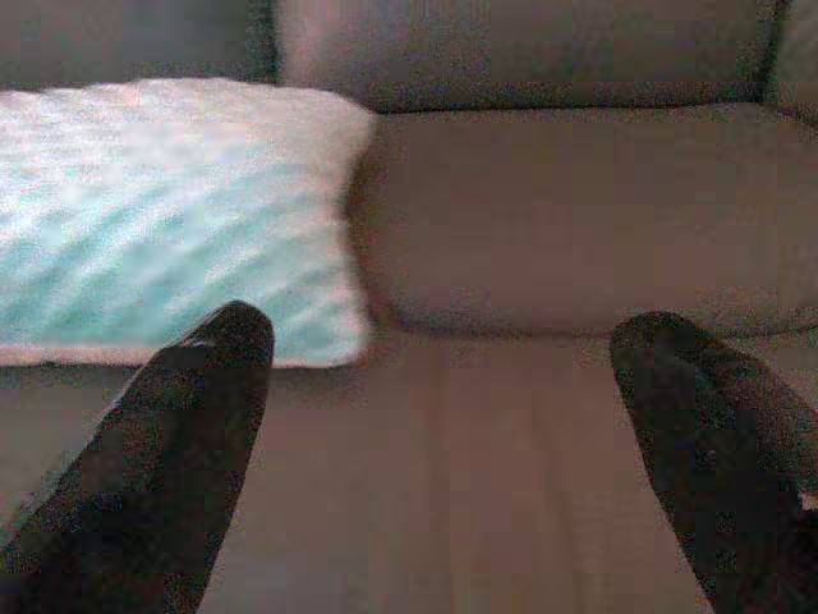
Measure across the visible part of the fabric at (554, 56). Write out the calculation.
Physical size ≈ 52.5 cm
Opposite edges: (280, 56), (766, 56)
Apparent size = 766 - 280 = 486 px
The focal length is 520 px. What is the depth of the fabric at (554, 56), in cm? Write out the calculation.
Distance from the camera = focal length × physical size / apparent size = 520 × 52.5 / 486 = 56.2 cm
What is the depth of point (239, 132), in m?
0.273
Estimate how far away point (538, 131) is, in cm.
49.7
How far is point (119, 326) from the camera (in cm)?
24.1
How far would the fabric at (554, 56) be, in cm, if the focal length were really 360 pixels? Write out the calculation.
Distance from the camera = focal length × physical size / apparent size = 360 × 52.5 / 486 = 38.9 cm
